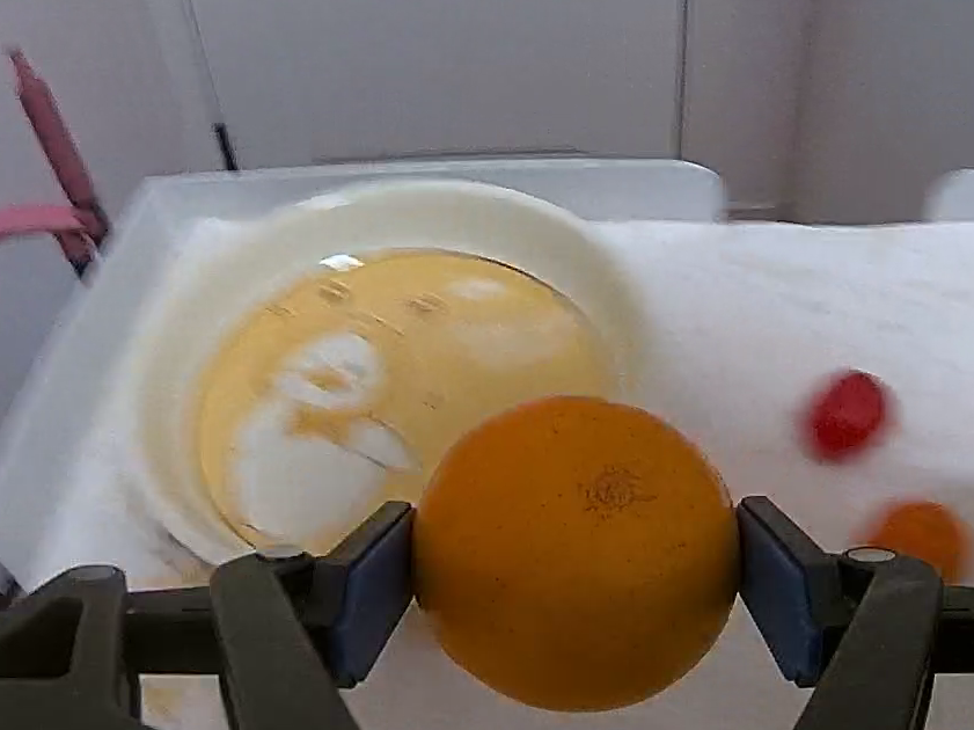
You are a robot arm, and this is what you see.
Looking from the camera, should the label 'the red fruit located at (848, 410) is on the left of the orange located at (576, 553)' be rejected?
yes
Turning the picture a quarter turn clockwise, is the orange located at (576, 553) then below or above the red fruit located at (848, 410)?
above
